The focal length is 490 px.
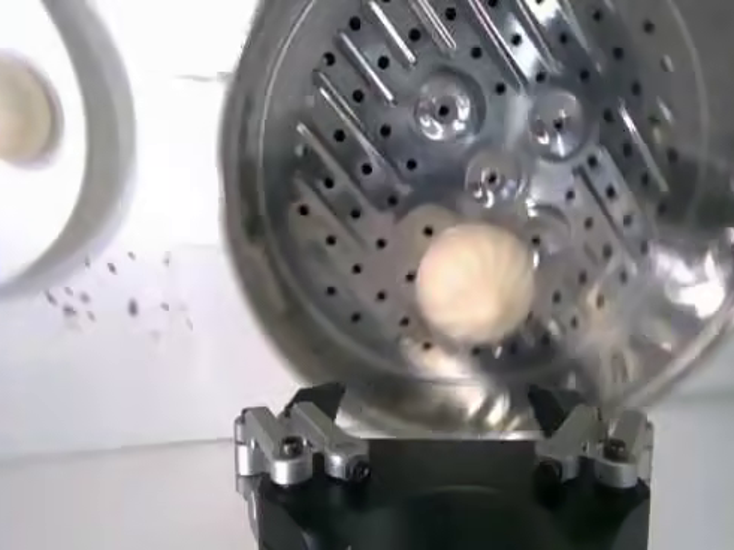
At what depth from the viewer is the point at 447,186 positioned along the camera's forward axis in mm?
305

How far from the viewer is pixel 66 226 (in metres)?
0.424

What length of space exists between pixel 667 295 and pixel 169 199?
404mm

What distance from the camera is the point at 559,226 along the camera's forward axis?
1.028 feet

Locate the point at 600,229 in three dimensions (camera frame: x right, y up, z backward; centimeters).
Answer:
(15.7, 3.1, -31.6)

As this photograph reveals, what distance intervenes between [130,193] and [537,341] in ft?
1.183

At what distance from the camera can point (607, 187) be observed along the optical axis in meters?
0.307

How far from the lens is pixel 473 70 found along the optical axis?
28.1 centimetres

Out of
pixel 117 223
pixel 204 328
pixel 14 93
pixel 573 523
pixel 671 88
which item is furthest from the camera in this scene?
pixel 204 328

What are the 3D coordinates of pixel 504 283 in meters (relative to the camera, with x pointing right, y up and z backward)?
(0.081, -0.005, -0.279)

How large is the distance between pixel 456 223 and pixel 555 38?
123mm

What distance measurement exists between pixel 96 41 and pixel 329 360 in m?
0.317

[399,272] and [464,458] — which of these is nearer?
[464,458]

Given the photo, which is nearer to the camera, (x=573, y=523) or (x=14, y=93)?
(x=573, y=523)

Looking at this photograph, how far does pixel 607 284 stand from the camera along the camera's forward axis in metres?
0.328

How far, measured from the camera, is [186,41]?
1.323 ft

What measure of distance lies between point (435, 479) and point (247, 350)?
1.248 feet

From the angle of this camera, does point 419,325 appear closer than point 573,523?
No

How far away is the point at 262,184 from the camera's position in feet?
0.951

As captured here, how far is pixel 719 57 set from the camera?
0.259 m

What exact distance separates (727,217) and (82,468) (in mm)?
598

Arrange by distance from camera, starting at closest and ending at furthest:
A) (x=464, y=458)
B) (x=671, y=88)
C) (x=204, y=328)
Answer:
(x=464, y=458) < (x=671, y=88) < (x=204, y=328)

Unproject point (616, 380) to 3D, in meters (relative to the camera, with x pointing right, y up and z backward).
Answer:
(0.153, -0.065, -0.285)
